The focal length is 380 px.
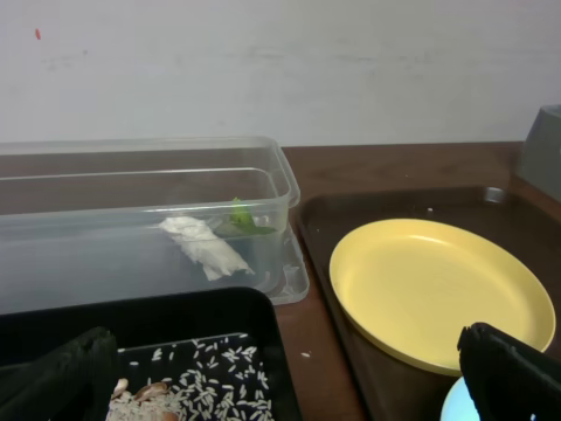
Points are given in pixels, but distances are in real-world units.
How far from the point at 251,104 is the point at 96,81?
21.7cm

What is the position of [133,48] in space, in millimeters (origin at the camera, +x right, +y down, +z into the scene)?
(-197, -218, 512)

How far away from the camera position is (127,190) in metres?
0.379

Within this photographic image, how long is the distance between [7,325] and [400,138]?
0.586m

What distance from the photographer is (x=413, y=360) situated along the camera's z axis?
272mm

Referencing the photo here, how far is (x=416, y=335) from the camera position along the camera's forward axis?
0.300m

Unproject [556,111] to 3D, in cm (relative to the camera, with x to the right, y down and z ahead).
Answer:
(39.4, -14.1, 52.9)

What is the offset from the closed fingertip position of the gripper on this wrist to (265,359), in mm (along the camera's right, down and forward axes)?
(-11, 72, 173)

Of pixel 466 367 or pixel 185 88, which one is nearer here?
pixel 466 367

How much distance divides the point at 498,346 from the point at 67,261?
0.952 ft

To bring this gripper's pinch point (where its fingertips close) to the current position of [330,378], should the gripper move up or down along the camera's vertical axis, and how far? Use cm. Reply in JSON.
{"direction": "down", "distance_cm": 8.5}

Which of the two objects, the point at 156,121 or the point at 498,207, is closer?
the point at 498,207

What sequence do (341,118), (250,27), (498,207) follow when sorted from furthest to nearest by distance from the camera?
(341,118), (250,27), (498,207)

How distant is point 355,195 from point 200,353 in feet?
0.875

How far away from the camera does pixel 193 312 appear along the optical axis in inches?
10.95

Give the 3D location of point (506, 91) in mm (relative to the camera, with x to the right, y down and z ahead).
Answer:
(384, -202, 633)

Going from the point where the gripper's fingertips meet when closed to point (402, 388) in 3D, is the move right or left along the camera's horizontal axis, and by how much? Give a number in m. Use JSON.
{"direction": "right", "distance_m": 0.084}

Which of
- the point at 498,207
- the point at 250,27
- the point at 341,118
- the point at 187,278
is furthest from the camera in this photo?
the point at 341,118

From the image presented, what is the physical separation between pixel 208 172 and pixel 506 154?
0.521 metres

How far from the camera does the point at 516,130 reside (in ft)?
2.213

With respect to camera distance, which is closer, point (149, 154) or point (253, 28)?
point (149, 154)

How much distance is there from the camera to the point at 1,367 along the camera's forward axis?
262 mm

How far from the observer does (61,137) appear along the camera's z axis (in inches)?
21.81

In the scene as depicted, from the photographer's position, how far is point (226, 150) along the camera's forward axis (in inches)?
14.76

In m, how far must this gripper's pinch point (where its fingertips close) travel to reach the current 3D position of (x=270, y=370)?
0.180

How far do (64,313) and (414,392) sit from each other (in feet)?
0.800

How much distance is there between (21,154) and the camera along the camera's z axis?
0.348 m
